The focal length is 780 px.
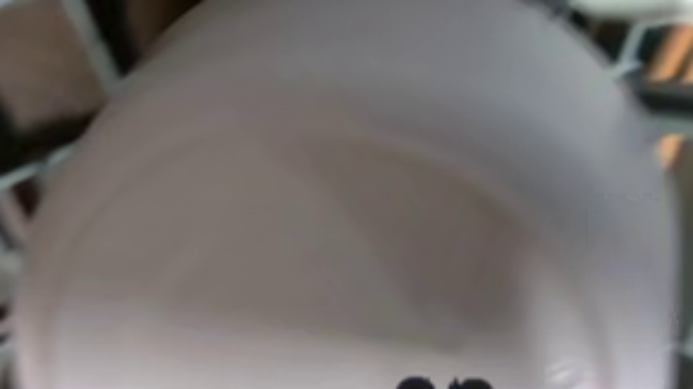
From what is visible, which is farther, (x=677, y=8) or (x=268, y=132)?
(x=677, y=8)

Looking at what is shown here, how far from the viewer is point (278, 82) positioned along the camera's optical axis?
0.106m

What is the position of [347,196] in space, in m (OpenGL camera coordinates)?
(0.000, 0.000, -0.104)

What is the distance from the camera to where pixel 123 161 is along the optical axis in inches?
4.30

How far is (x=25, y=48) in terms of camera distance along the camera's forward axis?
198 mm

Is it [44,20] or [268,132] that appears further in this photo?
[44,20]

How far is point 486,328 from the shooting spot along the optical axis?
103 mm

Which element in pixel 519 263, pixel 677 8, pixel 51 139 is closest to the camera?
pixel 519 263

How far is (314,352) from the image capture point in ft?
0.348

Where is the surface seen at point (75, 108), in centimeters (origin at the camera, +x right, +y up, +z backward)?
(-6.8, 2.2, -20.4)

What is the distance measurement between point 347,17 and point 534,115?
0.030 meters

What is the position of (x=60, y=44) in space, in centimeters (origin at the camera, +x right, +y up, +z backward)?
(-7.0, 3.8, -20.0)

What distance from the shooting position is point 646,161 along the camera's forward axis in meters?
0.123

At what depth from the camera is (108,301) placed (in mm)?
110

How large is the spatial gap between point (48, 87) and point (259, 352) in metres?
0.123

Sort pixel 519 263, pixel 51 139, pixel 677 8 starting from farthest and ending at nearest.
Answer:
pixel 51 139 → pixel 677 8 → pixel 519 263

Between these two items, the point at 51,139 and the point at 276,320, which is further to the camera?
the point at 51,139

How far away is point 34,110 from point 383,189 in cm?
13.0

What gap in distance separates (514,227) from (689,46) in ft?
0.521

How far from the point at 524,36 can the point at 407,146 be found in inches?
1.29

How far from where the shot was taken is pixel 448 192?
0.335 feet

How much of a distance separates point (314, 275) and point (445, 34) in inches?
1.55

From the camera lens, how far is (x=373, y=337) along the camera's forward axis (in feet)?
0.343
